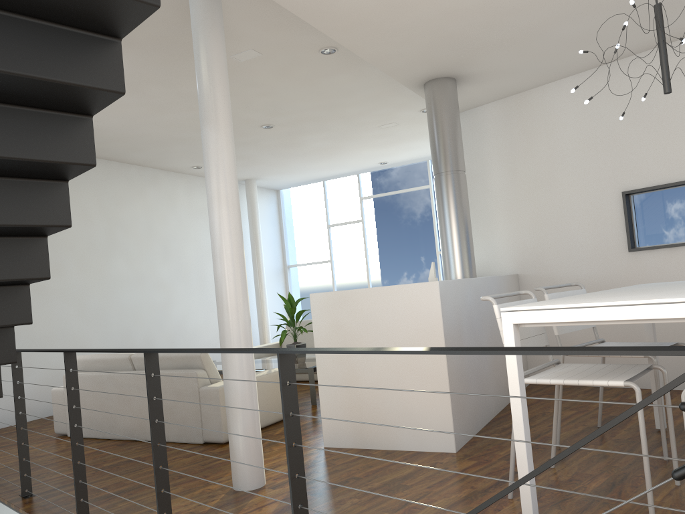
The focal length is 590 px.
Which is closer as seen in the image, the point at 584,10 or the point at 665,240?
the point at 584,10

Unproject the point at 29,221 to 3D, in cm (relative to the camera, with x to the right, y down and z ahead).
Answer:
(-107, -18, 203)

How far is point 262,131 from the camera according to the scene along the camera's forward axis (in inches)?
219

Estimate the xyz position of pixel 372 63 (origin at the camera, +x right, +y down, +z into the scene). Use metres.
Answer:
(0.19, -1.27, 3.61)

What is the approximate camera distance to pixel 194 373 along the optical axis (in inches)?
142

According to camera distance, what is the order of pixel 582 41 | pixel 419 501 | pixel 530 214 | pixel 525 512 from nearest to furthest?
pixel 525 512 → pixel 419 501 → pixel 582 41 → pixel 530 214

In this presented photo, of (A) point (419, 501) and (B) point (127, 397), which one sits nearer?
(A) point (419, 501)

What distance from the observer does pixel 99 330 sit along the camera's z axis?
575cm

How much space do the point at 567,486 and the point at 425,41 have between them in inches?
95.1

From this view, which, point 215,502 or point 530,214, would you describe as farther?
point 530,214

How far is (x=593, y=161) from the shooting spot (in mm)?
4117

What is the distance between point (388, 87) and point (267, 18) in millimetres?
1557

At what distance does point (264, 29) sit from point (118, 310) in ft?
11.7

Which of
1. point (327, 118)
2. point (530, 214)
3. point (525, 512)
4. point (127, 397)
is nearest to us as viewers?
point (525, 512)

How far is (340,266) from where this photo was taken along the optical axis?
824 centimetres

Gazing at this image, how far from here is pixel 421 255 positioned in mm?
7680

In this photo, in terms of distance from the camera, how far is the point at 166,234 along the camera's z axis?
6658 mm

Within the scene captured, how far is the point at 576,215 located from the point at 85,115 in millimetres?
3385

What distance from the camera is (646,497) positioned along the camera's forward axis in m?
2.12

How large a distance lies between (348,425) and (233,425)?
753mm

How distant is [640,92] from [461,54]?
4.17 ft

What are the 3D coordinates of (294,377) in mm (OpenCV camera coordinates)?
(-118, 258, 1463)

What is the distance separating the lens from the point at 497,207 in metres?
4.65
